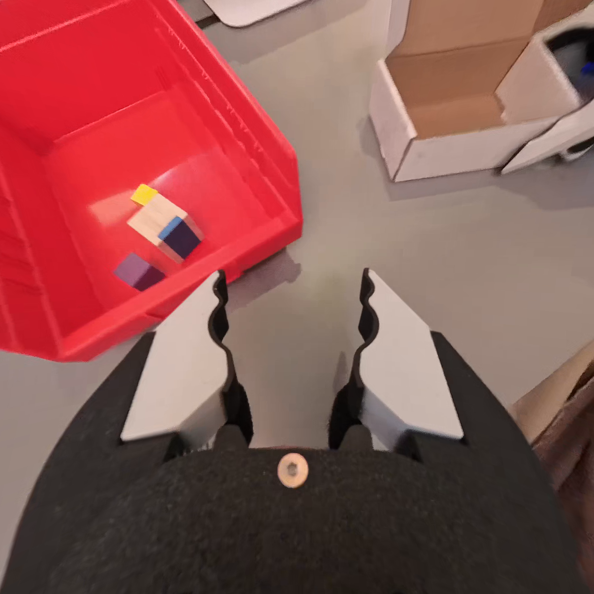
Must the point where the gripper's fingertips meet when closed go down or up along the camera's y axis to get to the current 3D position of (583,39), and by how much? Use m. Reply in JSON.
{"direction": "up", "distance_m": 0.224}

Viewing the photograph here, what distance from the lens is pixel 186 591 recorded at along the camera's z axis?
0.04 metres

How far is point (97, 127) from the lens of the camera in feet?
0.98

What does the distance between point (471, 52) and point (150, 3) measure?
0.32 m

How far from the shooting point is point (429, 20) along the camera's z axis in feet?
0.75

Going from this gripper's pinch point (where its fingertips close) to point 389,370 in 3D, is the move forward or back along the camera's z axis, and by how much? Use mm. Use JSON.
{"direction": "back", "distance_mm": 77}

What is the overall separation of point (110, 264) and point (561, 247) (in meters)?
0.44

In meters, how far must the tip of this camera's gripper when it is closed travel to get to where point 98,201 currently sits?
0.26

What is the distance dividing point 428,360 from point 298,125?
12.33 inches

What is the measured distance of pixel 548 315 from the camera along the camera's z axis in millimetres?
222

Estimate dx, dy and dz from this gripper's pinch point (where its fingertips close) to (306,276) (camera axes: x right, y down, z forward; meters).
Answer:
(0.009, -0.006, 0.089)

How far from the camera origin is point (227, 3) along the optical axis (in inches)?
14.11

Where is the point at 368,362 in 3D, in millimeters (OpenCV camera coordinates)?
(23, 21, 78)

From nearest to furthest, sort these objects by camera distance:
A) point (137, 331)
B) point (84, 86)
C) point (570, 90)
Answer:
1. point (137, 331)
2. point (570, 90)
3. point (84, 86)

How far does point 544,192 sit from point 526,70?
12.6cm

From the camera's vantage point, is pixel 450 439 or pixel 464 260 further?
pixel 464 260

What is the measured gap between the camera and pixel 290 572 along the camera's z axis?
0.04 meters

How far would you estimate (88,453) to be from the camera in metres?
0.06

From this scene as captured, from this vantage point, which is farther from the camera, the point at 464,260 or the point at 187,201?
the point at 187,201

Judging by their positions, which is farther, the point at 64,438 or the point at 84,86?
the point at 84,86

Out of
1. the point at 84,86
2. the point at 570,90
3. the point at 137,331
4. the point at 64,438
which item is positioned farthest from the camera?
the point at 84,86

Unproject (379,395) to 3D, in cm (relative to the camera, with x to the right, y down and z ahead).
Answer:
(2.2, 2.7, 6.8)

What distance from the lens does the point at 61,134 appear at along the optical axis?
0.29 metres

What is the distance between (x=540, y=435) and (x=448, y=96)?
370mm

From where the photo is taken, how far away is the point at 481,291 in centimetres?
23.1

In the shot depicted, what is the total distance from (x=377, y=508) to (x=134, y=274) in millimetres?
238

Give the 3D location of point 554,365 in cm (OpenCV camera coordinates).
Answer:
(21.7, 5.8, 21.0)
